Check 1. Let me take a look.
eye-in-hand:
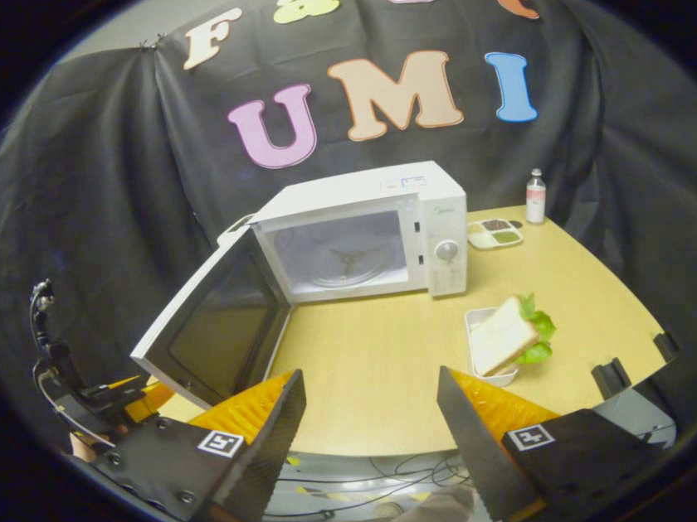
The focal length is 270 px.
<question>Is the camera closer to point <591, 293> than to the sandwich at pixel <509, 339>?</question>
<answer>No.</answer>
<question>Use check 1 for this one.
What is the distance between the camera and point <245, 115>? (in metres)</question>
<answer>0.702</answer>
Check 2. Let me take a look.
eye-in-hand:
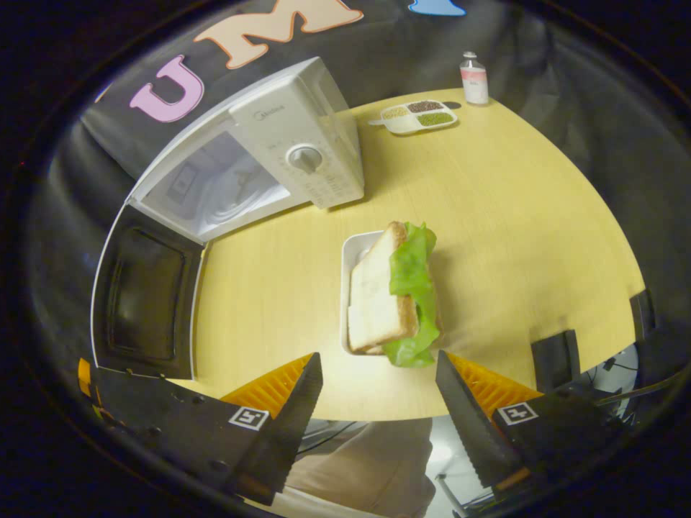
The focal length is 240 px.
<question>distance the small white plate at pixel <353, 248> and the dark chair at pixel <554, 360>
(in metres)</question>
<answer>0.308</answer>
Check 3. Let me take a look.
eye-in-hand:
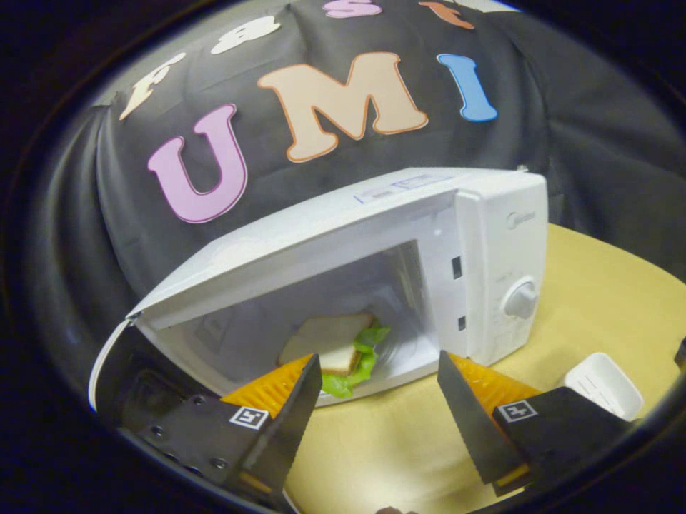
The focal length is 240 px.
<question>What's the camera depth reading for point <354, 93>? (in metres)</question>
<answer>0.409</answer>
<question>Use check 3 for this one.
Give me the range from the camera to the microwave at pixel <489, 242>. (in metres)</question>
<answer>0.142</answer>
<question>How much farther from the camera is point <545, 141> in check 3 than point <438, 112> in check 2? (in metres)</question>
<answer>0.111</answer>
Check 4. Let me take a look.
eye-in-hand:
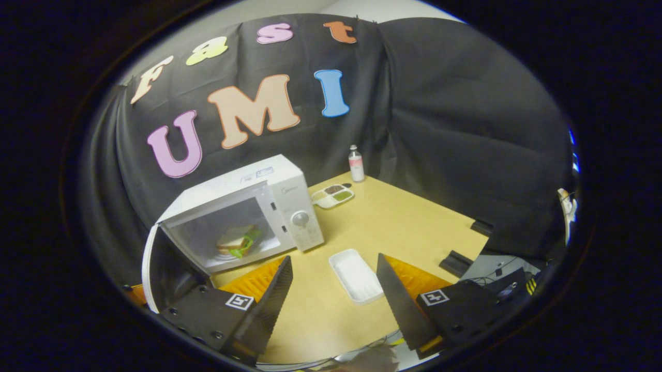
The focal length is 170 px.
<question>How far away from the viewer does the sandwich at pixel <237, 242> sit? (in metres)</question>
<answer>0.399</answer>
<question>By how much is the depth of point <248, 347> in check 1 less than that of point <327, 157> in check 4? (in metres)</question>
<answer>0.418</answer>
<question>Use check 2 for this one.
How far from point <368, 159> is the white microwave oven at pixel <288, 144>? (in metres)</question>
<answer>0.211</answer>
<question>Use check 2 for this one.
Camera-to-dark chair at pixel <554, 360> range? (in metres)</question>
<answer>0.152</answer>
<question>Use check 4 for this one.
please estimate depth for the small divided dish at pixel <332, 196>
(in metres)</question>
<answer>0.695</answer>
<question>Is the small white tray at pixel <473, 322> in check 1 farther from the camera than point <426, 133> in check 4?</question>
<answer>No.</answer>
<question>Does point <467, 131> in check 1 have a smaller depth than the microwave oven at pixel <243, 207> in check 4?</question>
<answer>No.</answer>
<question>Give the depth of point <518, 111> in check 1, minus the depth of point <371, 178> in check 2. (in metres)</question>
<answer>0.201</answer>
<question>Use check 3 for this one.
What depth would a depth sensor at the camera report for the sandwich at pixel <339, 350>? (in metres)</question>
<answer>0.256</answer>
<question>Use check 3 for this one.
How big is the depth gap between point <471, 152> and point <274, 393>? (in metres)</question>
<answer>0.419</answer>
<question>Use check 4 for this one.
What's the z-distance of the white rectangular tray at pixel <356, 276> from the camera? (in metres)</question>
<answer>0.329</answer>
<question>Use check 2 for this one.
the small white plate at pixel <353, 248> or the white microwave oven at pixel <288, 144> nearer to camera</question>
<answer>white microwave oven</answer>
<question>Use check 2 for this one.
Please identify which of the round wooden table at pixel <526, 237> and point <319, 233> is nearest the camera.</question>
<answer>round wooden table at pixel <526, 237></answer>
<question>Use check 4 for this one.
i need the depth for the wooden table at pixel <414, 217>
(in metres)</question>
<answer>0.487</answer>
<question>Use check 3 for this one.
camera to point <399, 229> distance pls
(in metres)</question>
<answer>0.155</answer>
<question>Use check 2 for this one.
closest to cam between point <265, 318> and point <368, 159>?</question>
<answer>point <265, 318></answer>
